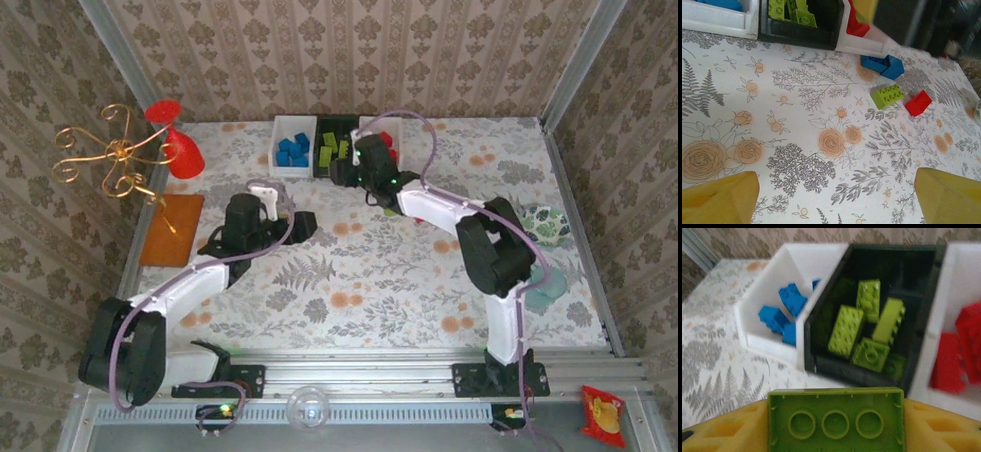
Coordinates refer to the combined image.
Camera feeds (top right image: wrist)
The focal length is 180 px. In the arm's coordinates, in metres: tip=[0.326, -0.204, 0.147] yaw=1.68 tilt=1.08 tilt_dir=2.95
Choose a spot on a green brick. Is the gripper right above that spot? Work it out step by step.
Green brick: pixel (887, 95)
Spot straight below the gripper: (777, 201)
Error right in the image ≈ 0.164 m
Error up in the image ≈ 0.177 m
Image right, in the arm's axes = (cos(yaw), sin(yaw)) = (cos(1.68), sin(1.68)) = (-0.109, 0.994)
Image up, in the arm's axes = (-sin(yaw), cos(yaw)) = (-0.994, -0.109)
Move = error right * image right + error up * image up = 0.164 * (-0.109, 0.994) + 0.177 * (-0.994, -0.109) = (-0.194, 0.144) m
New position = tip + move = (0.326, -0.204) + (-0.194, 0.144) = (0.132, -0.060) m
Length of the move = sqrt((-0.194)^2 + 0.144^2) = 0.242 m
Lined up (within 0.02 m)? 0.242 >= 0.02, so no
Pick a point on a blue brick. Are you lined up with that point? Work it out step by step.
Blue brick: pixel (884, 64)
Spot straight below the gripper: (777, 201)
Error right in the image ≈ 0.164 m
Error up in the image ≈ 0.251 m
Image right, in the arm's axes = (cos(yaw), sin(yaw)) = (cos(1.68), sin(1.68)) = (-0.109, 0.994)
Image up, in the arm's axes = (-sin(yaw), cos(yaw)) = (-0.994, -0.109)
Move = error right * image right + error up * image up = 0.164 * (-0.109, 0.994) + 0.251 * (-0.994, -0.109) = (-0.267, 0.136) m
New position = tip + move = (0.326, -0.204) + (-0.267, 0.136) = (0.059, -0.068) m
Length of the move = sqrt((-0.267)^2 + 0.136^2) = 0.300 m
Lined up (within 0.02 m)? 0.300 >= 0.02, so no
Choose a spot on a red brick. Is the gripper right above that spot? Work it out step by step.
Red brick: pixel (919, 102)
Spot straight below the gripper: (777, 201)
Error right in the image ≈ 0.248 m
Error up in the image ≈ 0.186 m
Image right, in the arm's axes = (cos(yaw), sin(yaw)) = (cos(1.68), sin(1.68)) = (-0.109, 0.994)
Image up, in the arm's axes = (-sin(yaw), cos(yaw)) = (-0.994, -0.109)
Move = error right * image right + error up * image up = 0.248 * (-0.109, 0.994) + 0.186 * (-0.994, -0.109) = (-0.212, 0.226) m
New position = tip + move = (0.326, -0.204) + (-0.212, 0.226) = (0.114, 0.022) m
Length of the move = sqrt((-0.212)^2 + 0.226^2) = 0.310 m
Lined up (within 0.02 m)? 0.310 >= 0.02, so no
